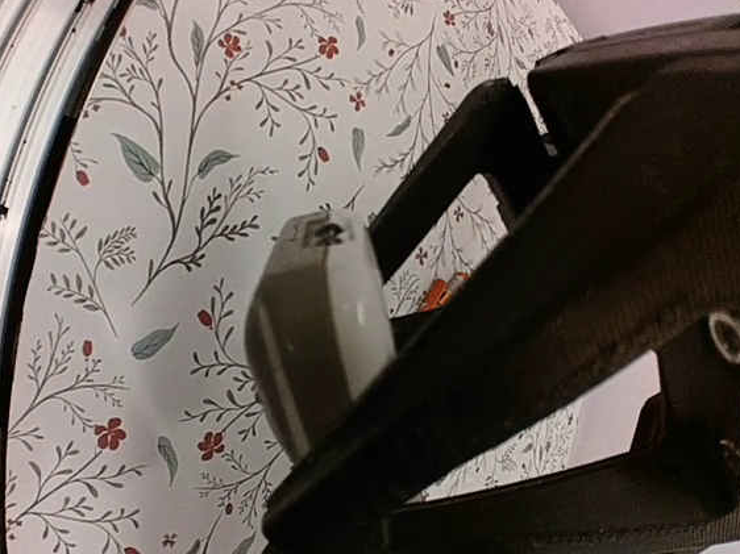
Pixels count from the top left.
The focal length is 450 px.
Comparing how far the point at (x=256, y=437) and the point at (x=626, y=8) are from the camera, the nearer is the point at (x=256, y=437).
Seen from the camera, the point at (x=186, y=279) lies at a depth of 0.24 m.
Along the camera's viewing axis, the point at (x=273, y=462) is 0.28 m out.
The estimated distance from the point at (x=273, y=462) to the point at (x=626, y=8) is 0.81 m.
